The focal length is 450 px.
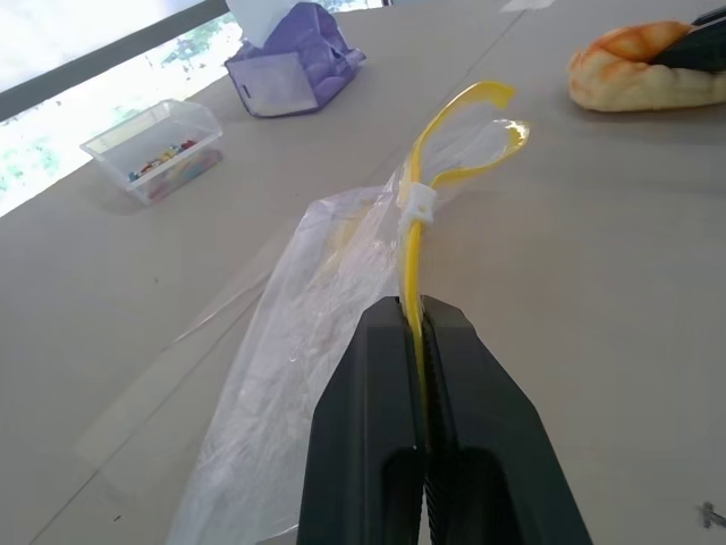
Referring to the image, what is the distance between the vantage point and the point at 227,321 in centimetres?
24.8

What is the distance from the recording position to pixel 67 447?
214 mm

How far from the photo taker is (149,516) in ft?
0.570

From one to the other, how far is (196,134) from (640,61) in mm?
378

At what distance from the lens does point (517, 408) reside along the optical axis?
6.4cm

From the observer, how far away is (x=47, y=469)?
0.208 m

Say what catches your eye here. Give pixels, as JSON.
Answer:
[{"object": "clear plastic bag", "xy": [306, 342]}]

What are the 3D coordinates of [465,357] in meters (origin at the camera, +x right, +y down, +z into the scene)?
(0.016, 0.013, 0.070)

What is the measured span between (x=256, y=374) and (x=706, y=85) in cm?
29.8

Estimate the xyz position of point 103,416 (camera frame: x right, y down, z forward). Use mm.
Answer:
(-129, 70, 222)

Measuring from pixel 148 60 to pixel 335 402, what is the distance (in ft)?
2.807

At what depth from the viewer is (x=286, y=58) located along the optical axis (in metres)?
0.410

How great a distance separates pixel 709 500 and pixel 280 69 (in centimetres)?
43.1

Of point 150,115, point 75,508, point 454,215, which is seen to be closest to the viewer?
point 75,508

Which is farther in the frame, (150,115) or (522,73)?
(150,115)

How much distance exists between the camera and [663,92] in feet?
0.857

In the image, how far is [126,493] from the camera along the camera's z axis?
0.608ft

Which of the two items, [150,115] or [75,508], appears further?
[150,115]
